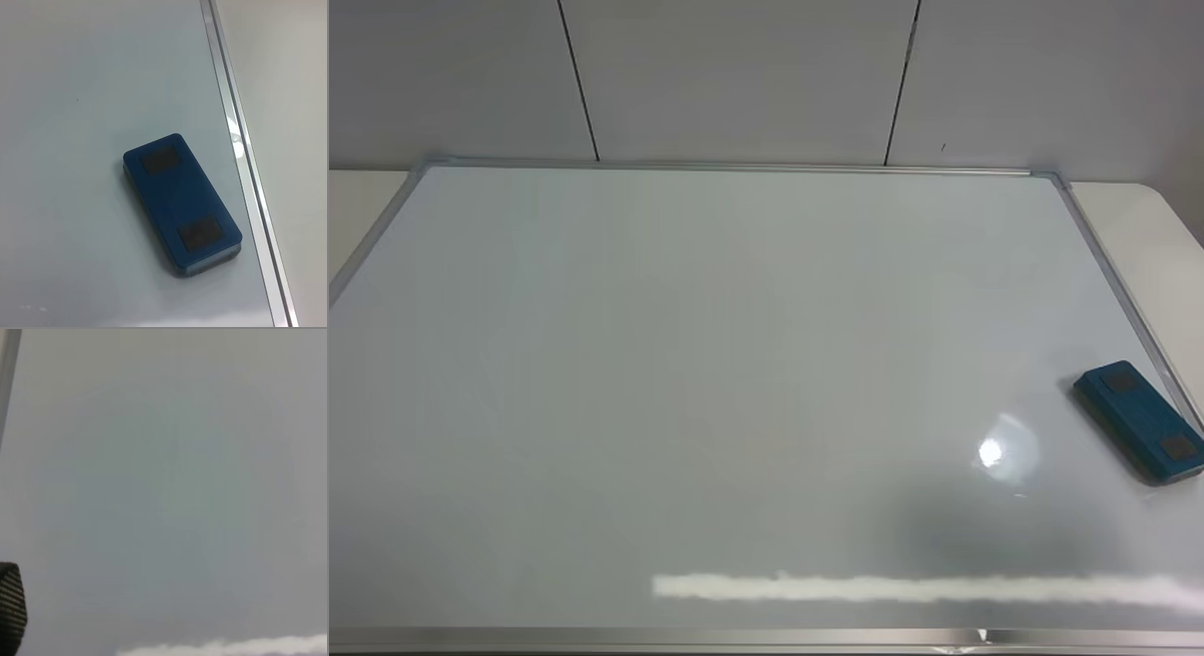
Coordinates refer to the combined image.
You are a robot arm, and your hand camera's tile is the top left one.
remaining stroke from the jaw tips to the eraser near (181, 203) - 21.8 cm.
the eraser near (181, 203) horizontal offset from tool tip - Right 2.2 cm.
